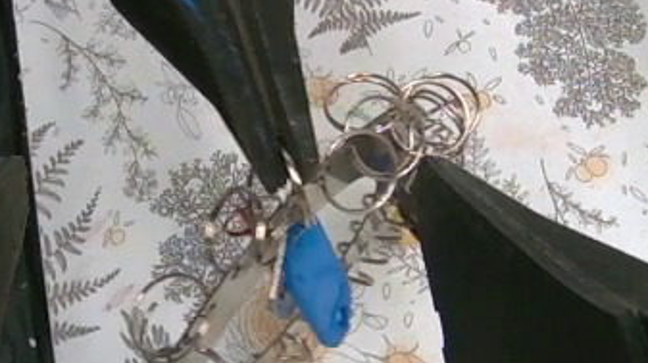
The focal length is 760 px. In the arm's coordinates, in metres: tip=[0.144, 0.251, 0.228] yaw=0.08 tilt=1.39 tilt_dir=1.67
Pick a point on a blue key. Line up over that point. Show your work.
Blue key: at (316, 281)
Where the gripper would land: (273, 351)
Offset right in the picture: about 0.018 m
Offset up in the picture: about -0.010 m (as if seen from straight overhead; perspective puts the point's pixel above the landing spot)
Picture right, in the arm's axes = (cos(yaw), sin(yaw)) = (cos(0.08), sin(0.08)) = (0.997, 0.080)
Picture up, in the arm's axes = (-sin(yaw), cos(yaw)) = (-0.080, 0.997)
Move = offset right * picture right + offset up * picture up = 0.018 * (0.997, 0.080) + (-0.010) * (-0.080, 0.997) = (0.019, -0.009) m
New position = tip + move = (0.144, 0.251) + (0.019, -0.009) = (0.163, 0.242) m
Distance to move = sqrt(0.019^2 + (-0.009)^2) = 0.021 m
Already lined up (within 0.02 m)? 0.021 >= 0.02, so no
